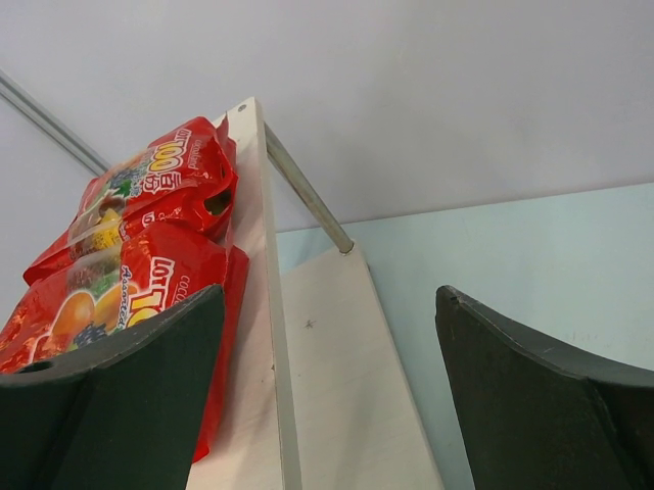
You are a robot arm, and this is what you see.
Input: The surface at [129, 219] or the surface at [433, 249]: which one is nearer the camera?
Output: surface at [129, 219]
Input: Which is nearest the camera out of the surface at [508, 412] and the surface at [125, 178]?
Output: surface at [508, 412]
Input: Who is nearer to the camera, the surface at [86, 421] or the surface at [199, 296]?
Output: surface at [86, 421]
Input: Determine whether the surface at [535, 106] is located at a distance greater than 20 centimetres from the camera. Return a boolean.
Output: true
